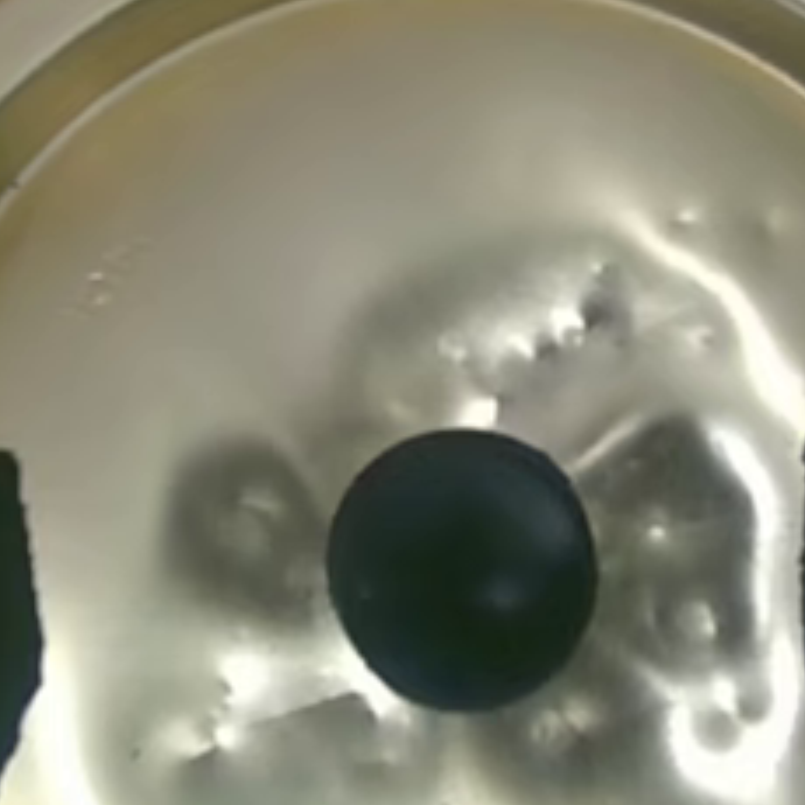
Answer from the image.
How much jaw opening does the black knob require? Tell me briefly. -> Best guess: 2.4 cm.
How far off is the lid from whoever took this picture? Tell me briefly. -> 15.2 cm from the camera.
I want to know how far the black knob is from the camera. Tell me briefly. -> Roughly 11.9 cm from the viewpoint.
